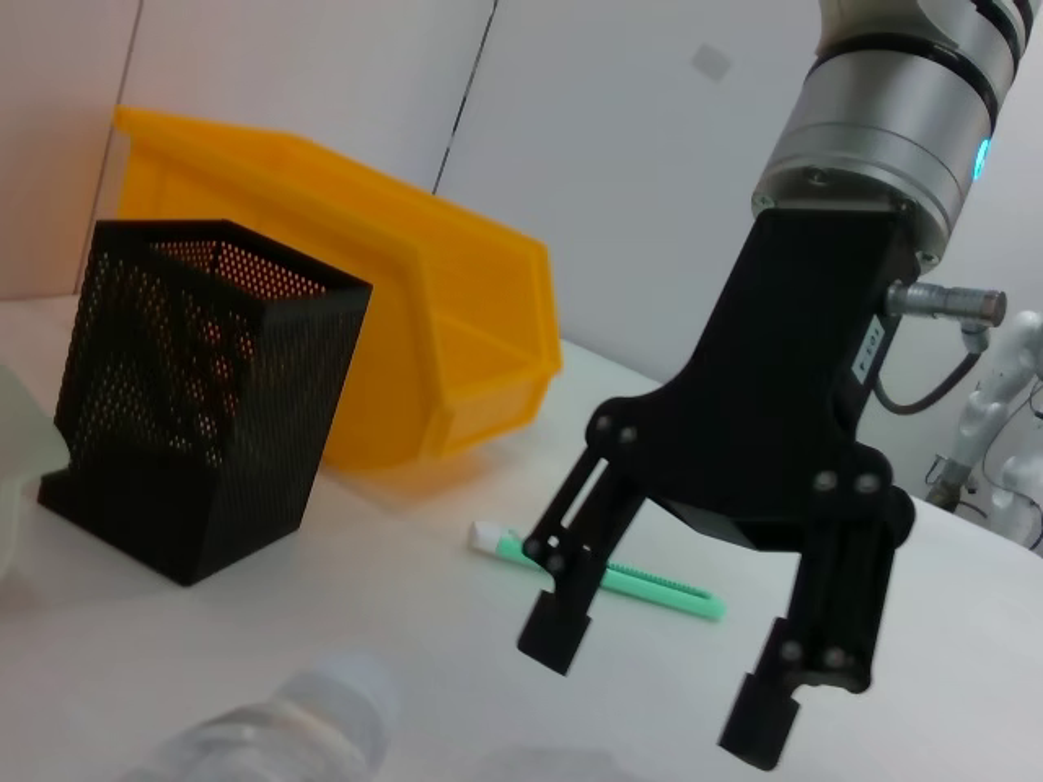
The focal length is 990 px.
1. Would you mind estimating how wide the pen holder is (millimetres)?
95
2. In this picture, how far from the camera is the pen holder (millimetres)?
321
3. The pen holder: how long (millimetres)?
133
